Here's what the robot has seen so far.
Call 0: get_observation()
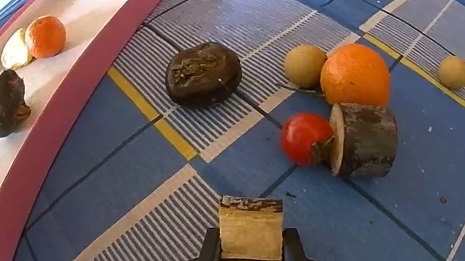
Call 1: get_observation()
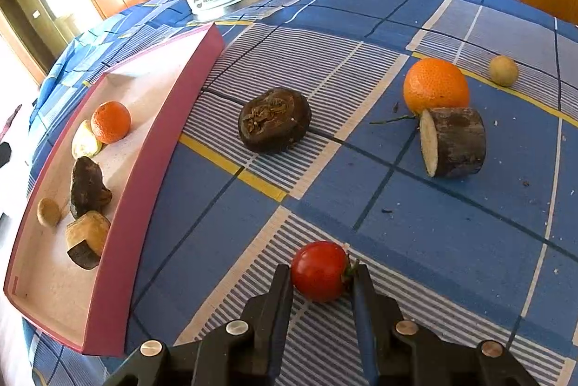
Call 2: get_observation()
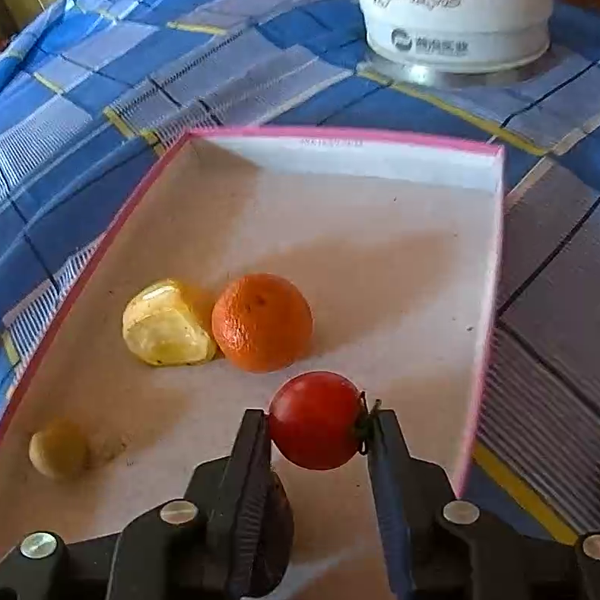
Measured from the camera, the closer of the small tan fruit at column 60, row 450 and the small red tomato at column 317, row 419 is the small red tomato.
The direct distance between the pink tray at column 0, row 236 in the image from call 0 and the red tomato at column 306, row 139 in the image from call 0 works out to 17.3cm.
